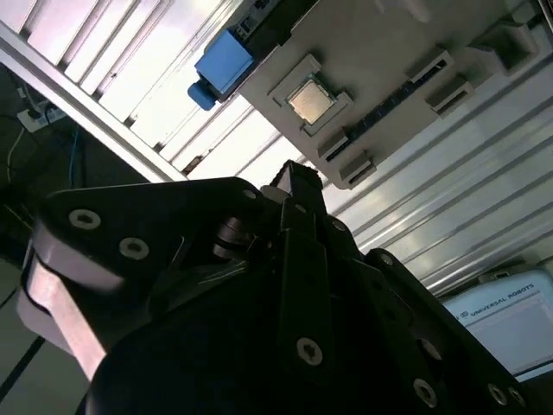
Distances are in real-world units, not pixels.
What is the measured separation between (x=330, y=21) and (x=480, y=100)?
0.563ft

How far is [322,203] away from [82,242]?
3.65 inches

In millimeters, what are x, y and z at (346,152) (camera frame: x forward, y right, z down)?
(364, 76, -56)

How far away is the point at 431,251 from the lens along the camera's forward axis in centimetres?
43.8

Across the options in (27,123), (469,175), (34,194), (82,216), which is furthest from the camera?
(34,194)

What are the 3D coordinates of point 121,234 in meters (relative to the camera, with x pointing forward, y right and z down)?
(0.083, -0.037, 0.007)

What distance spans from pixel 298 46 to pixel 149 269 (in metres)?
0.288

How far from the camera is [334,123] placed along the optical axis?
348 millimetres

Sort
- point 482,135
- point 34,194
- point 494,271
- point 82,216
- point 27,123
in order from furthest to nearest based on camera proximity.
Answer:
1. point 34,194
2. point 27,123
3. point 494,271
4. point 482,135
5. point 82,216

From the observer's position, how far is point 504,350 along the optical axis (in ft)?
1.591

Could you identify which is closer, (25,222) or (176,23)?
(176,23)

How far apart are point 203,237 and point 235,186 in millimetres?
22

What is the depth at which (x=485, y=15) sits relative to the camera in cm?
29.5

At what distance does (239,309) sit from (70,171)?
1409 mm

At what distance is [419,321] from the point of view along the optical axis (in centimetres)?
10.8

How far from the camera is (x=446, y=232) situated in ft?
1.384

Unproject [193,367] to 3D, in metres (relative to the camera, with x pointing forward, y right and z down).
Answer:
(0.062, -0.015, 0.030)

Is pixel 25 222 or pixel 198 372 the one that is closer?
pixel 198 372

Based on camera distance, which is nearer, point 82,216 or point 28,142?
point 82,216

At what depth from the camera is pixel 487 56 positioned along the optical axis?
285 millimetres

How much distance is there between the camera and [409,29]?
0.302m

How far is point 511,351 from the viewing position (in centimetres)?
48.6
